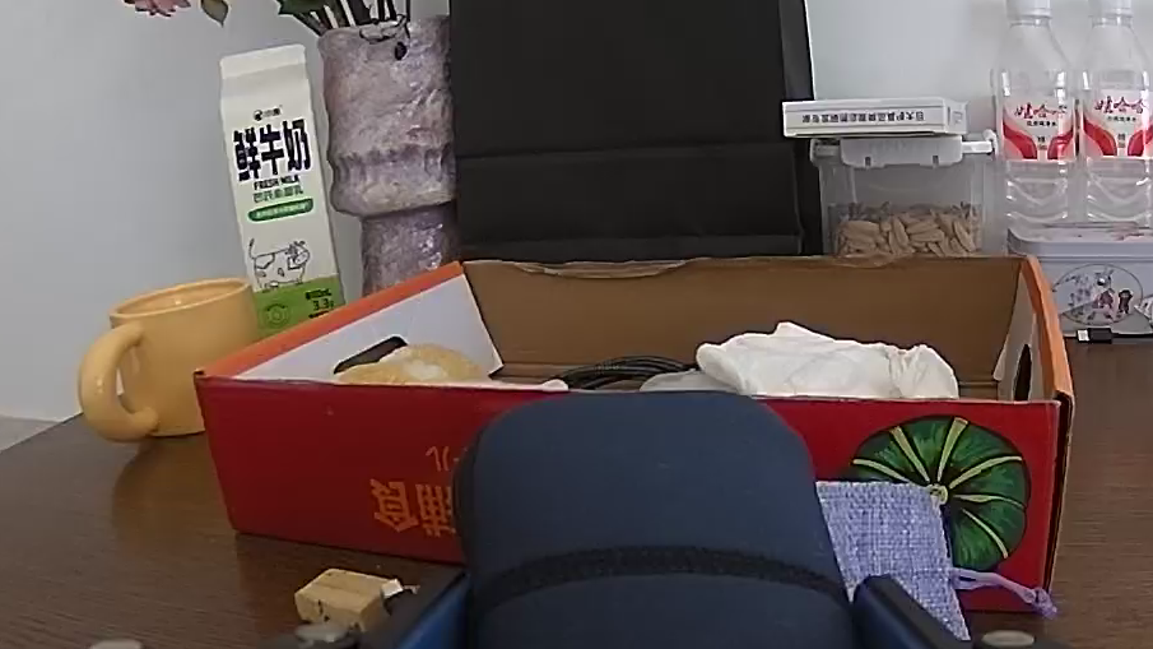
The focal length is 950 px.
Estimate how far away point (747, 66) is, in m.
0.59
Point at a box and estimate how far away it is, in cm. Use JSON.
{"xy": [321, 462], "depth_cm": 33.7}
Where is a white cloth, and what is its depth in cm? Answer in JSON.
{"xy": [795, 358], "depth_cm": 36.6}
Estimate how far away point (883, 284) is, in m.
0.48
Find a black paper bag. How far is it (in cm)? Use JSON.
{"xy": [626, 13], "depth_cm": 61.3}
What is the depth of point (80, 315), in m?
0.99
